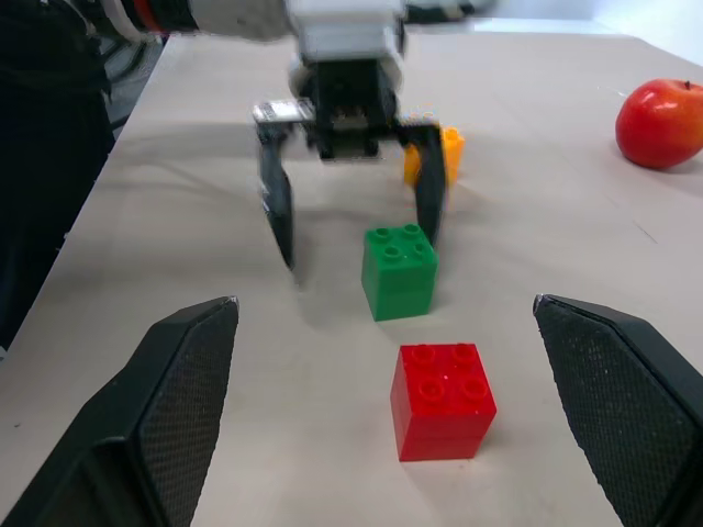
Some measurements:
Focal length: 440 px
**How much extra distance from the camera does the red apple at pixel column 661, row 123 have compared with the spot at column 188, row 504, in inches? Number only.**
10.9

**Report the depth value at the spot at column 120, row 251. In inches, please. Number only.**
10.1

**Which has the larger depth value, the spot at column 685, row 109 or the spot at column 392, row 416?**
spot at column 685, row 109

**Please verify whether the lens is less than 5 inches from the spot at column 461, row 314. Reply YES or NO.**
NO

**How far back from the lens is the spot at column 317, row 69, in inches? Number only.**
8.4

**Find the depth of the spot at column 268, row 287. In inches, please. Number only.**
9.3

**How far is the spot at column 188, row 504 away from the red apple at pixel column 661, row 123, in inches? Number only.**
16.7

